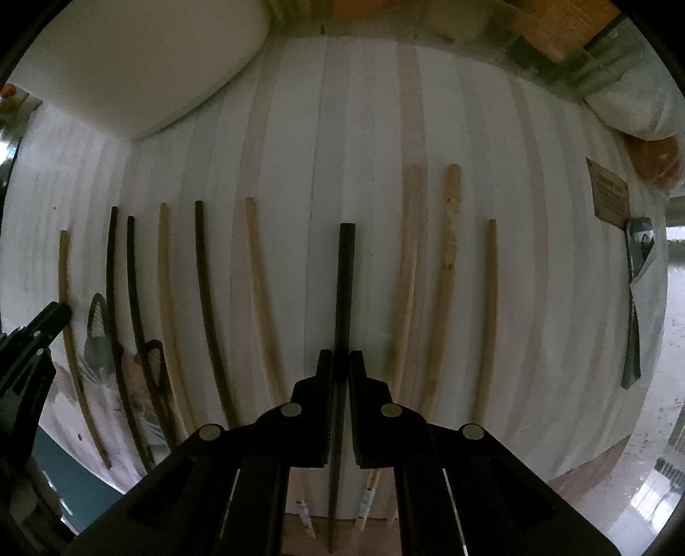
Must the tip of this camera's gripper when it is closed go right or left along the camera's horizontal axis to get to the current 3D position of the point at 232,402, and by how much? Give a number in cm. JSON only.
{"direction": "left", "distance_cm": 6.2}

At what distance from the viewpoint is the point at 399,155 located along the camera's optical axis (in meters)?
0.115

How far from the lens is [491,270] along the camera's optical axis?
0.119 m

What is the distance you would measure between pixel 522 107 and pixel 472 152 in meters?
0.066

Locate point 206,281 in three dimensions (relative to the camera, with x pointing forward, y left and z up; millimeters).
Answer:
(122, 69, 5)

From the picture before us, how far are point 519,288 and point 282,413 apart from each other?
0.129 meters

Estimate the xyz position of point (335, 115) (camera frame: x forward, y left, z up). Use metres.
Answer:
(0.113, 0.004, 0.090)

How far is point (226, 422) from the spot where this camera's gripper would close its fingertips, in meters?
0.079

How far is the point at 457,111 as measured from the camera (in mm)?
111

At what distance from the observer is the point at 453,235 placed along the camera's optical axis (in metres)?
0.118

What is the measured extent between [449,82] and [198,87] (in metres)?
0.142

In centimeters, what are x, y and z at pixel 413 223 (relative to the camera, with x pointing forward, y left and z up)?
(11.8, -3.3, 3.2)

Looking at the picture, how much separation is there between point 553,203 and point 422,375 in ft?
0.423

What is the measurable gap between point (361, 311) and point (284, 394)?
2.32 inches

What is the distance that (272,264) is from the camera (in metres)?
0.121

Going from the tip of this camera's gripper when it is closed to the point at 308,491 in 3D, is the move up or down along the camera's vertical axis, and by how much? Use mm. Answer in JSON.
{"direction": "down", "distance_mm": 93}

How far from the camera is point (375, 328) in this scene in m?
0.123

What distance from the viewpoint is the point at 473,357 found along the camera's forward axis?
0.124 meters

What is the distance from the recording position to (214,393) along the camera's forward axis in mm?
128

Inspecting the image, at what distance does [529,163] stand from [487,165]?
33 mm

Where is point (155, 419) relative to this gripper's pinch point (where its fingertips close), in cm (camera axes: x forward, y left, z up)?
(0.1, 12.9, -5.1)

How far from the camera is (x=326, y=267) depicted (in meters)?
0.120
